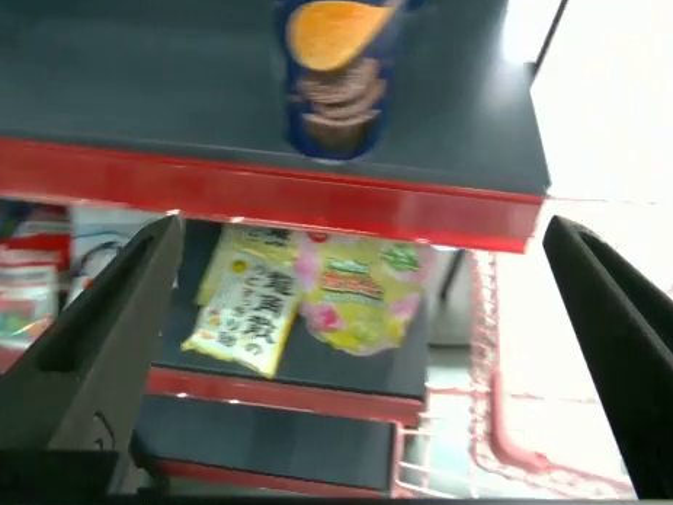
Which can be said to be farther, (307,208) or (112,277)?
(307,208)

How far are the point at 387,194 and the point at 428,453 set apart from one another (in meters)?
0.813

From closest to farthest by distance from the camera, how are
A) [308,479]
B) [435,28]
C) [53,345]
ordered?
1. [53,345]
2. [435,28]
3. [308,479]

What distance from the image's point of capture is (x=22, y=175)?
0.992 ft

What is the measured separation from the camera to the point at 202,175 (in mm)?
291

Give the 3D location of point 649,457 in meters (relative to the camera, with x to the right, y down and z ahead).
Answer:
(0.053, 0.035, 0.083)

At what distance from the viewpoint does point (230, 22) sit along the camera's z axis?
1.243 ft

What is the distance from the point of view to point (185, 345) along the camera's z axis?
64.7 cm

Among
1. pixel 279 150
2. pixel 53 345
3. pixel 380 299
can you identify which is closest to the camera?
pixel 53 345

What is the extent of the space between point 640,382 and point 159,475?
1097mm

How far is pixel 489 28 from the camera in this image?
38.5 cm

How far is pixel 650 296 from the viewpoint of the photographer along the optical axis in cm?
9.2

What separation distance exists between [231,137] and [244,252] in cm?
42.7

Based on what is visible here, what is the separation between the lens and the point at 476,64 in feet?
1.159

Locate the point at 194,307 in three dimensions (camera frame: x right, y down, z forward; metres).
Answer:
(-0.207, 0.080, 0.683)

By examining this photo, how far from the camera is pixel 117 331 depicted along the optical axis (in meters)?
0.084

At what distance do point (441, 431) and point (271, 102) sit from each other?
2.775ft

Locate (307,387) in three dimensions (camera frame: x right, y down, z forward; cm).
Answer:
(-4.0, 18.0, 63.6)

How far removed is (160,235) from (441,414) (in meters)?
1.032

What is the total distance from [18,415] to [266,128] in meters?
0.254

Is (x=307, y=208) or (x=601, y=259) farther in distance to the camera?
(x=307, y=208)

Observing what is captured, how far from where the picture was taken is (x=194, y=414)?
989 mm

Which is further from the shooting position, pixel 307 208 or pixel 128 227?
pixel 128 227
